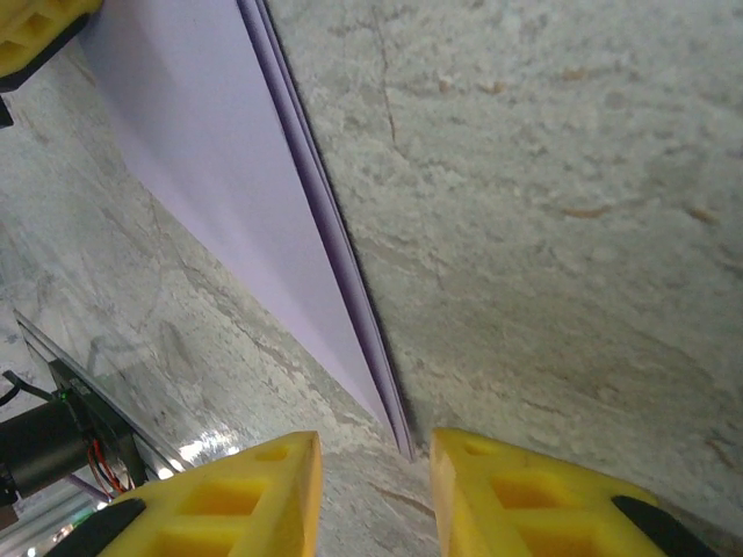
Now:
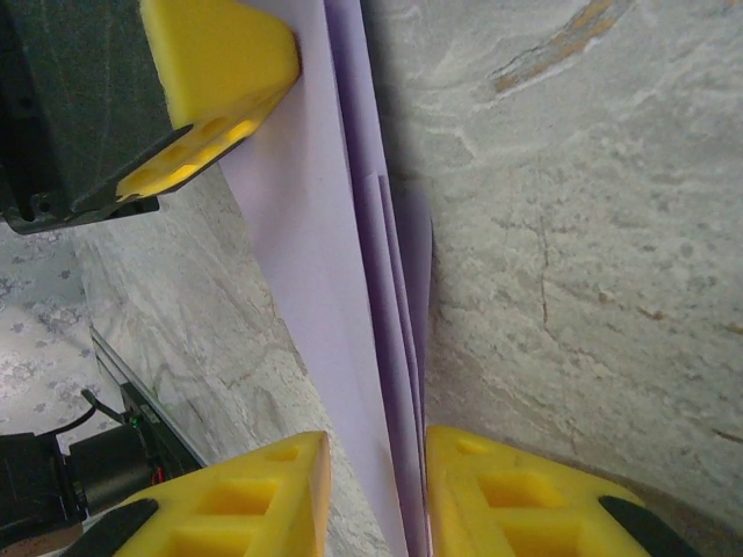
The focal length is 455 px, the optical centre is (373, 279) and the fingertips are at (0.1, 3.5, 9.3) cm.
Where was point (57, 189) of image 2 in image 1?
out of view
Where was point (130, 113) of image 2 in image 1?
out of view
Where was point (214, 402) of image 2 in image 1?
[129, 353]
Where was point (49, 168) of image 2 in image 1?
out of view
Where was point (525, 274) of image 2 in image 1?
[368, 87]
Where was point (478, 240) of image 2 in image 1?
[320, 63]
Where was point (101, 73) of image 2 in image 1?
out of view
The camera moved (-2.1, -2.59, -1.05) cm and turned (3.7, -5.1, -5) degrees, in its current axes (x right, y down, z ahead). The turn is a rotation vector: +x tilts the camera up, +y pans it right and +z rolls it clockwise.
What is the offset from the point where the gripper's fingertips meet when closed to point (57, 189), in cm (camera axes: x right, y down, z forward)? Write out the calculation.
In image 1: out of view, so can't triangulate
Depth by eye: about 11.9 cm
Right of the camera = (x - centre x) * depth / focal length = (57 - 373) * 11.9 / 455 = -8.3 cm
Down from the camera = (y - centre y) * depth / focal length = (189 - 279) * 11.9 / 455 = -2.4 cm
Offset = (right, down, depth) - fingertips = (-8.3, -2.4, 11.9) - (0.1, 3.5, 9.3) = (-8.4, -5.9, 2.6) cm
Between the fingers? no
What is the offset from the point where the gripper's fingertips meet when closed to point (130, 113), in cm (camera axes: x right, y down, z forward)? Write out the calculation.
In image 1: out of view, so can't triangulate
Depth by eye: about 10.4 cm
Right of the camera = (x - centre x) * depth / focal length = (130 - 373) * 10.4 / 455 = -5.6 cm
Down from the camera = (y - centre y) * depth / focal length = (113 - 279) * 10.4 / 455 = -3.8 cm
Offset = (right, down, depth) - fingertips = (-5.6, -3.8, 10.4) - (0.1, 3.5, 9.3) = (-5.7, -7.3, 1.1) cm
Between the fingers? no
